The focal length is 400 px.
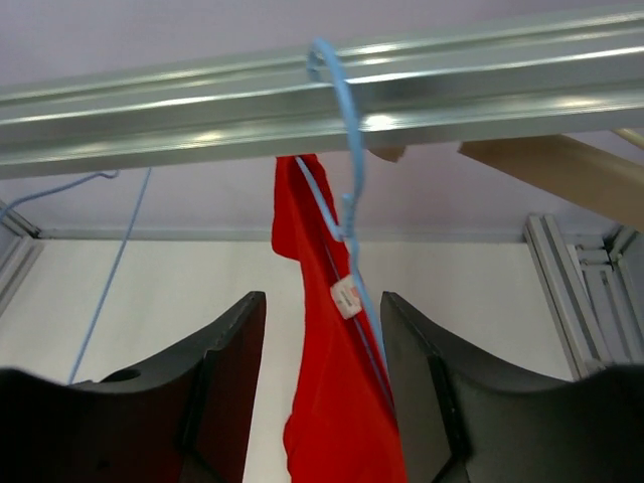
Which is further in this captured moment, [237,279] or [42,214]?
[42,214]

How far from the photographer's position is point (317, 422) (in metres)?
0.419

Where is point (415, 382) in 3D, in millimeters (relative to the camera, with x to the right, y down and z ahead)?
(20, 31, 89)

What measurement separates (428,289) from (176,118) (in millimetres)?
555

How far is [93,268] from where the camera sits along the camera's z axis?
78.3cm

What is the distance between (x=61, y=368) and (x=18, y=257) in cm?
29.0

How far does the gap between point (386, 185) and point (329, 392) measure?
37.1 cm

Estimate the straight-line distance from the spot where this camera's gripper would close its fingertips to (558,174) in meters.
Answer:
0.126

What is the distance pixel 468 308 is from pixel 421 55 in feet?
1.769

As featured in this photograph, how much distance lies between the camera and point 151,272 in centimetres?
75.4

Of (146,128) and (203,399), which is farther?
(146,128)

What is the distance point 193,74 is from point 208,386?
0.396 ft

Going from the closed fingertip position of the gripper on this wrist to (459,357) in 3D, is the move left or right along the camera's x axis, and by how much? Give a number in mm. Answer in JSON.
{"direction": "right", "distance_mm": 30}

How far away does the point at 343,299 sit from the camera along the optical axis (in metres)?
0.283

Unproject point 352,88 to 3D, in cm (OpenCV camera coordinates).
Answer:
(0.9, -5.4, 13.4)

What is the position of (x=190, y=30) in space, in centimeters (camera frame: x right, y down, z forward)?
(-15.9, -25.2, 45.8)

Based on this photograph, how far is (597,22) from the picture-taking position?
123 mm

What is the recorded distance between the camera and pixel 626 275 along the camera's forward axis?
1.968 feet

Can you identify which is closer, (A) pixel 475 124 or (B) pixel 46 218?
(A) pixel 475 124

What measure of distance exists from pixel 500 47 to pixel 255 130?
90 mm

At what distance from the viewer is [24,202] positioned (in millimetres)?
803

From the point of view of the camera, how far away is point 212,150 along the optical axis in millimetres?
155

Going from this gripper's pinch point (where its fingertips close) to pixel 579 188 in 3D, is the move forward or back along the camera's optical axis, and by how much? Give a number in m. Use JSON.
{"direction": "forward", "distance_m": 0.031}

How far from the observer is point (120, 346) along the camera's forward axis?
26.33 inches

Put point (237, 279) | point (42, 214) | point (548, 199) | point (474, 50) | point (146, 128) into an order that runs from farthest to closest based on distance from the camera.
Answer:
1. point (42, 214)
2. point (237, 279)
3. point (548, 199)
4. point (146, 128)
5. point (474, 50)

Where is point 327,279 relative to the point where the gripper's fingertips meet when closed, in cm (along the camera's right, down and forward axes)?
(0.3, 0.5, 14.1)

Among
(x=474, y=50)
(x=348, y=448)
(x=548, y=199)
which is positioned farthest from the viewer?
(x=548, y=199)
